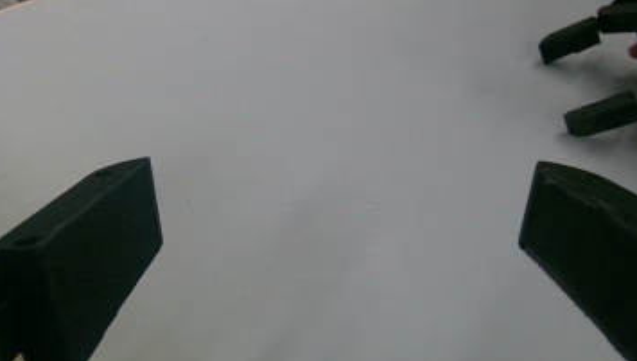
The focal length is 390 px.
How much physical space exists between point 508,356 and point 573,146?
16.4cm

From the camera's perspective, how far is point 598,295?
7.0 cm

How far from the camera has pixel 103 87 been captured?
273mm

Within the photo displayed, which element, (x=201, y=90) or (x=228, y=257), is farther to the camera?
(x=201, y=90)

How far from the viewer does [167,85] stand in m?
0.279

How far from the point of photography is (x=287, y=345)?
188 mm

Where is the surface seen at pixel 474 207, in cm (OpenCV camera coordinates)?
(9.7, 1.7, 24.1)

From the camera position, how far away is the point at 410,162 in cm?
25.7

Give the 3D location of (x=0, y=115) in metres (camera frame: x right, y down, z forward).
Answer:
(-0.206, -0.042, 0.250)

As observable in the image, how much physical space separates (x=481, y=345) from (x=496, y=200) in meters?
0.092

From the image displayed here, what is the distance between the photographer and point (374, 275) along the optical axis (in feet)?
0.694

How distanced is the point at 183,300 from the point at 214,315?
1.8 cm

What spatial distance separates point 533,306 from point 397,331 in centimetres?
7.8

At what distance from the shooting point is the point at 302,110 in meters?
0.276

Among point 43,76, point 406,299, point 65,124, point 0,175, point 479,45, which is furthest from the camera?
point 479,45

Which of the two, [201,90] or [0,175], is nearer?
[0,175]

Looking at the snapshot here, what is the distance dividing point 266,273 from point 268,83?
146 millimetres

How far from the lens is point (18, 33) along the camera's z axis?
0.297m

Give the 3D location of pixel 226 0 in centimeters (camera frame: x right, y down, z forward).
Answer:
(-8.1, -15.8, 34.4)

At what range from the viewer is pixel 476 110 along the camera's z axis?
28.8 cm

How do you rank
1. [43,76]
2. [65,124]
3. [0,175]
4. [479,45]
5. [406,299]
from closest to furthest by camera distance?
[406,299]
[0,175]
[65,124]
[43,76]
[479,45]

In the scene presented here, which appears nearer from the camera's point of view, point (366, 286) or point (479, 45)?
point (366, 286)

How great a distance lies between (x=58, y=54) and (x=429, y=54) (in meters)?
0.287
